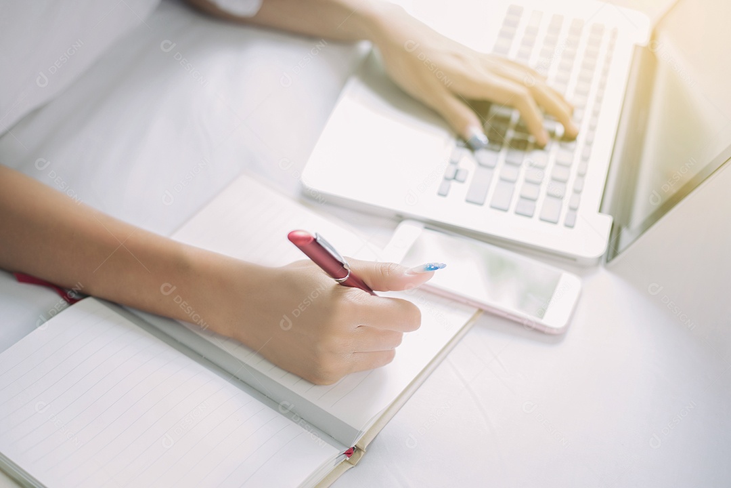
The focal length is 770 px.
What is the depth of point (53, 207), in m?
0.56
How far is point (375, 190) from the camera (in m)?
0.61
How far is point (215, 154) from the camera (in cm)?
64.0
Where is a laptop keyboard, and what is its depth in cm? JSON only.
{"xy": [510, 137], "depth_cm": 64.9}
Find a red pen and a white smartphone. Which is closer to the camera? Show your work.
Red pen: pixel (327, 259), depth ≈ 48.2 cm
White smartphone: pixel (488, 276), depth ≈ 57.5 cm
Compare the depths: 48.2 < 57.5
Answer: red pen
